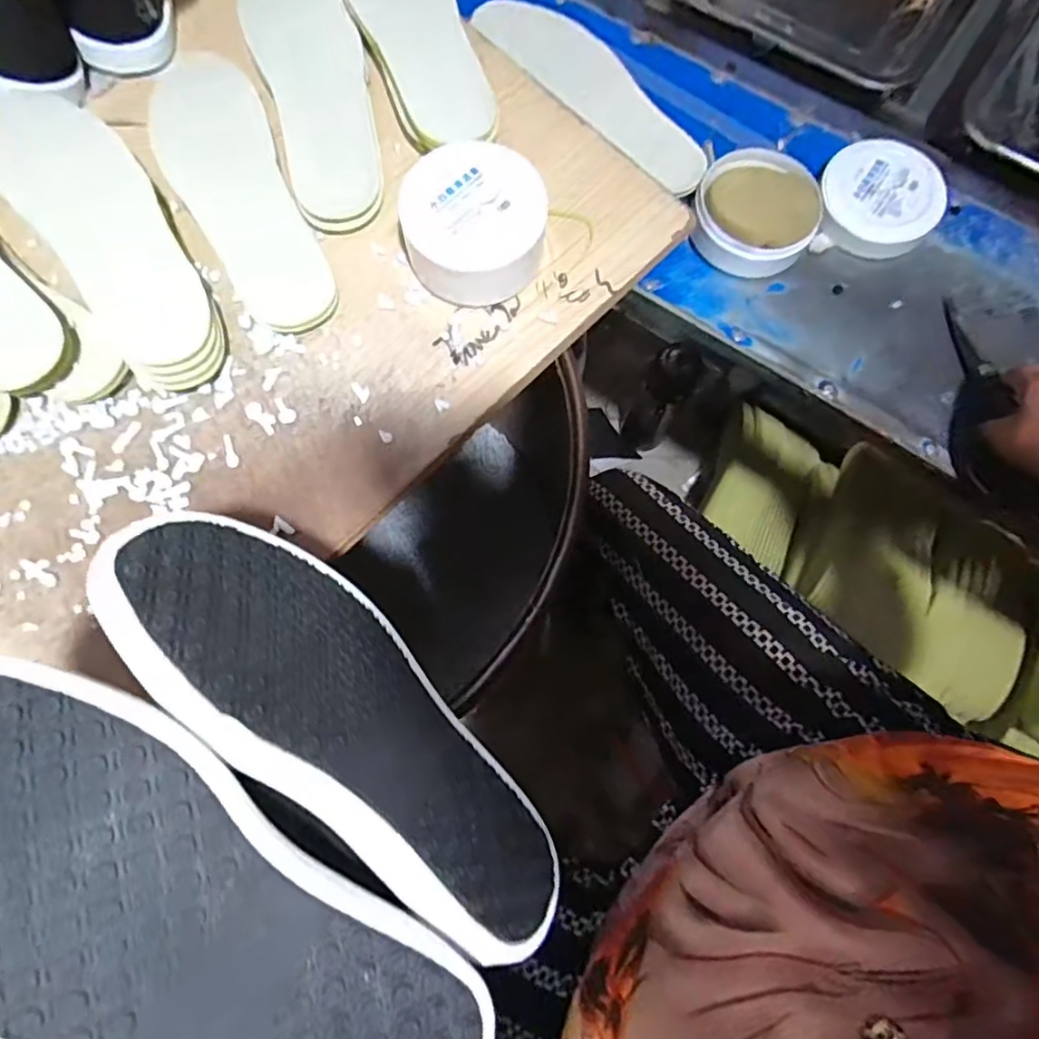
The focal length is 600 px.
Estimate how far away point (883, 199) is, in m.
0.514
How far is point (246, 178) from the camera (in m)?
0.449
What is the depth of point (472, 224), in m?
0.414
